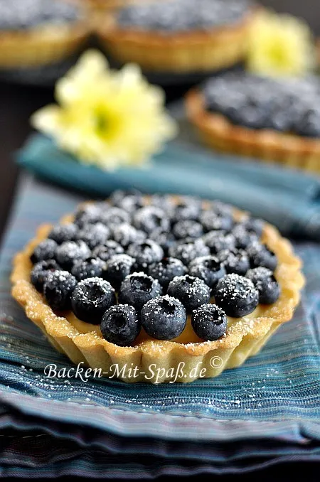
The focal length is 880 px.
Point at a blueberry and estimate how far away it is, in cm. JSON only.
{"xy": [92, 299], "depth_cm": 29.3}
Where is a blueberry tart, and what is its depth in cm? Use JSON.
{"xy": [158, 286], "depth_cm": 29.8}
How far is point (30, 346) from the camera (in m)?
0.31
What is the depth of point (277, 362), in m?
0.31
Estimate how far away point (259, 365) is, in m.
0.31
